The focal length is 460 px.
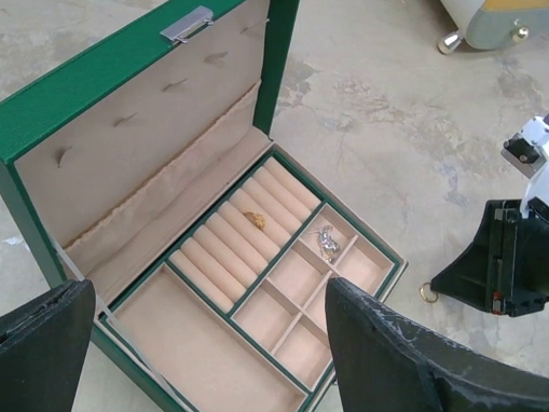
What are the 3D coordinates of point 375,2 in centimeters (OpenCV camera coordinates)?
(14.2, -28.8, 67.3)

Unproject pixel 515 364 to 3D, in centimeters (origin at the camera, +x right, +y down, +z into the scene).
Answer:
(24.9, 16.5, 50.3)

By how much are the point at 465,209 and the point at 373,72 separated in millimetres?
205

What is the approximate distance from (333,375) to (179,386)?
0.117m

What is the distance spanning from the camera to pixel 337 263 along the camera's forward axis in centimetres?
41.0

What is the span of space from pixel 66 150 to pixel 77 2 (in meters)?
0.344

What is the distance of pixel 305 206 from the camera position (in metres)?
0.418

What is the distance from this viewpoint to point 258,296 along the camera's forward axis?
376mm

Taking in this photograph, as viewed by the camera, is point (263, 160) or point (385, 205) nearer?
point (263, 160)

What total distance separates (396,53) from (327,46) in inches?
4.20

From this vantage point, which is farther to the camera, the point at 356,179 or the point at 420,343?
the point at 356,179

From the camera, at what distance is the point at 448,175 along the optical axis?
1.908ft

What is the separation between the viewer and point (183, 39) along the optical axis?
224mm

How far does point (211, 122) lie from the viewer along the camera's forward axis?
0.350m

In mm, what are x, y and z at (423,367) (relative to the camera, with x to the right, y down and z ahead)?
(25, 27, 79)

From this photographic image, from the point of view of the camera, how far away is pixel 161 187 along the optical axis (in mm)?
327

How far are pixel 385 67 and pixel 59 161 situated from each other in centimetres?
49.7

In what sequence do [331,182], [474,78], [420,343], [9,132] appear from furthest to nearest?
[474,78] > [331,182] > [9,132] > [420,343]

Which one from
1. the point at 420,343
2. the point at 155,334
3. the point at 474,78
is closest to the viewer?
the point at 420,343

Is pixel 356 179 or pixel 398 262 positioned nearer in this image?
pixel 398 262

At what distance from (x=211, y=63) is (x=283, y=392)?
0.245 meters

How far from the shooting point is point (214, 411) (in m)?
0.333

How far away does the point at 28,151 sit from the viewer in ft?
0.594
